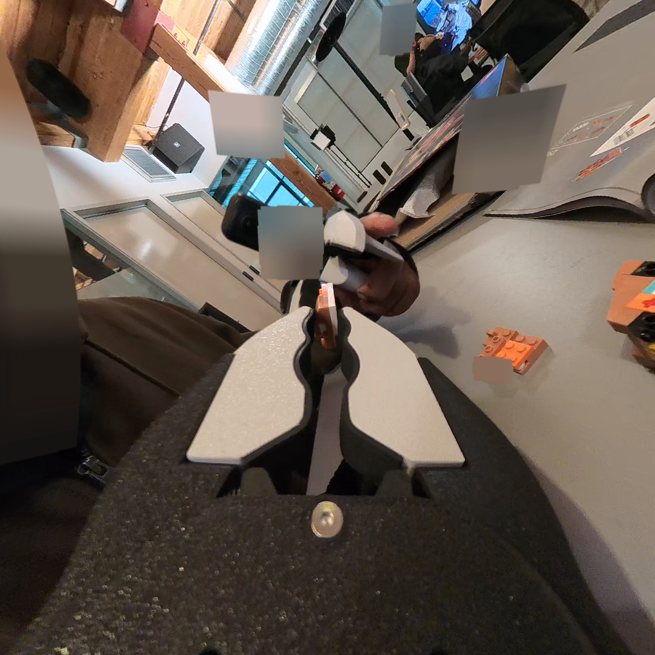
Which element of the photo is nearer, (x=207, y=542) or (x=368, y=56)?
(x=207, y=542)

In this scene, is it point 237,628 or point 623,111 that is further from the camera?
point 623,111

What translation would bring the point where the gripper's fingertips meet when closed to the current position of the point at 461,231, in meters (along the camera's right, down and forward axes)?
(0.173, -0.116, 0.210)

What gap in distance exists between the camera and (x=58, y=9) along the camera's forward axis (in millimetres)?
2142

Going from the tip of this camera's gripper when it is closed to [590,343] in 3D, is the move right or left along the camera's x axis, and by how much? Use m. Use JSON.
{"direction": "right", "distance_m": 0.143}

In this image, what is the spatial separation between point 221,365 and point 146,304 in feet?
1.03

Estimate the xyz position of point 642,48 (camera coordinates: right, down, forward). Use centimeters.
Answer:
(33.9, -30.0, 29.6)

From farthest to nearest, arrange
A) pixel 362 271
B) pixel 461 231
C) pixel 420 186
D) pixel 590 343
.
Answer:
pixel 420 186 → pixel 461 231 → pixel 362 271 → pixel 590 343

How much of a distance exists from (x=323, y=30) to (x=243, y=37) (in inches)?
91.87

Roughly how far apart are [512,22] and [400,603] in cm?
245.7

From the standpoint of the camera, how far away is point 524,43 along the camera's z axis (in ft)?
5.18

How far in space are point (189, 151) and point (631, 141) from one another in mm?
4684

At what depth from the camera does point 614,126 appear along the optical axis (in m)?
0.24

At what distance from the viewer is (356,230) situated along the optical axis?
16.2 cm

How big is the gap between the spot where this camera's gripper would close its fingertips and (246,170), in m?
5.71

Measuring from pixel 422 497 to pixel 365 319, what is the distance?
69 mm

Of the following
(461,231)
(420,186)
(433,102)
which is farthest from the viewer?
(433,102)

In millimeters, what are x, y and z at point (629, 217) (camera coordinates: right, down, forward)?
(197, -72, 180)

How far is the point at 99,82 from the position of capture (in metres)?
2.47

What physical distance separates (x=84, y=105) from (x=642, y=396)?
391.6 centimetres

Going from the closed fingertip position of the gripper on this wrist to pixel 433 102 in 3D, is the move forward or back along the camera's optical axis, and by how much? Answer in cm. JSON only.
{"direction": "forward", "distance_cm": 304.4}

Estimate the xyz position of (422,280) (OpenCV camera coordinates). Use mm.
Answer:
(122, -60, 353)

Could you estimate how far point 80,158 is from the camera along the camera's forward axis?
103.83 inches

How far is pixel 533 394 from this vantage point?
0.15 m

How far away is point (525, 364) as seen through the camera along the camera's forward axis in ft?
0.55

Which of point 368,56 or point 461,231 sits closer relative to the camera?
point 461,231

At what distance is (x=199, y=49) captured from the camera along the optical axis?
3285 millimetres
